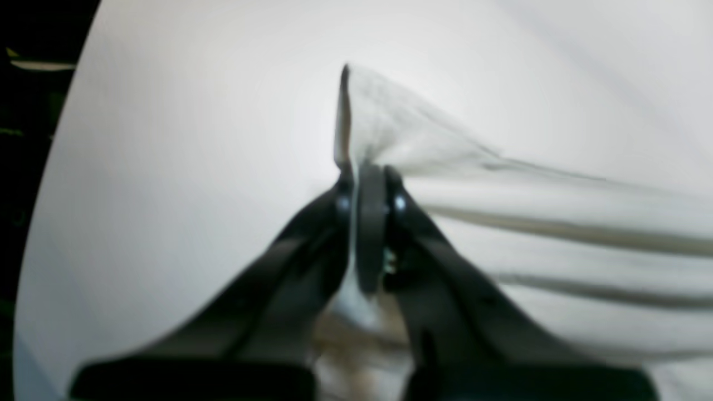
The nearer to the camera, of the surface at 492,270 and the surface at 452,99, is the surface at 492,270.
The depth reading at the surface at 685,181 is 8.8 in.
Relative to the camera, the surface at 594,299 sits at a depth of 7.5 in.
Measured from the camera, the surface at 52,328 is 7.5 in away.
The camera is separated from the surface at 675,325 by 7.4 in.
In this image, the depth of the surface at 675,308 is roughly 7.4 in.
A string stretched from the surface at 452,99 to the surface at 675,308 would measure 7.9 in.
